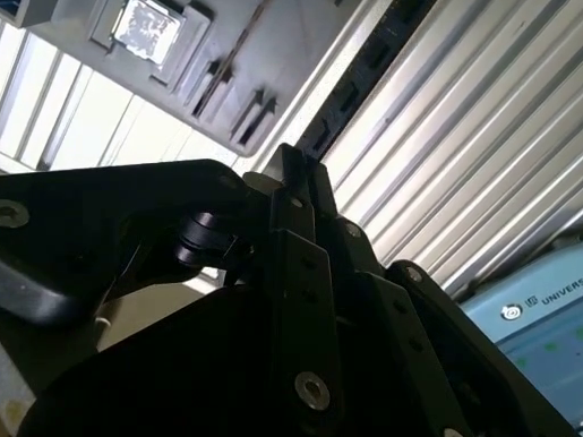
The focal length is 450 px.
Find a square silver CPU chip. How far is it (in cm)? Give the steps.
Position in the image: (147, 28)
Edge pixels: (120, 13), (172, 43)
Span in pixels = √((172 − 120)² + (43 − 13)²) = 60 px
Actual span ≈ 3.6 cm
Distance = focal length × actual span / span in pixels = 450 × 3.6 / 60 = 27.0 cm
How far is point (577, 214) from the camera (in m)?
0.36
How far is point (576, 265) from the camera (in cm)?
34.1
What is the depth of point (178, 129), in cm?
32.8
